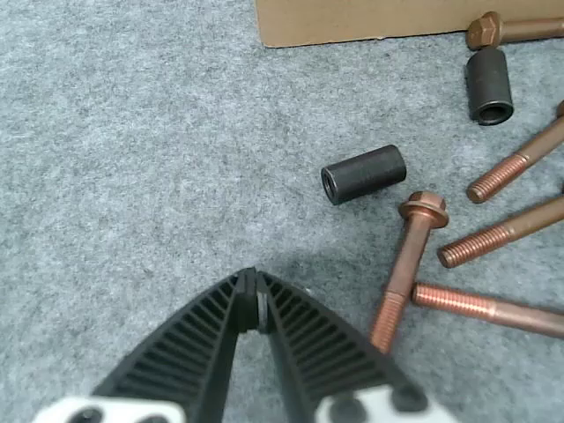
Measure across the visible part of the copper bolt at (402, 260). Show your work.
True span ≈ 6.0 cm
Endpoints: (372, 326), (433, 193)
Apparent span = √((433 − 372)² + (326 − 193)²) = 146 px
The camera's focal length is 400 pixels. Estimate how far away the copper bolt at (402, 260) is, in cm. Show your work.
Distance = focal length × true span / apparent span = 400 × 6.0 / 146 = 16.4 cm
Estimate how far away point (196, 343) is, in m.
0.095
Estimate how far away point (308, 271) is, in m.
0.171
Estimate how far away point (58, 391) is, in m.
0.156
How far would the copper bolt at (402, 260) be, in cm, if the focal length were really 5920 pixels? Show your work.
Distance = focal length × true span / apparent span = 5920 × 6.0 / 146 = 243.3 cm
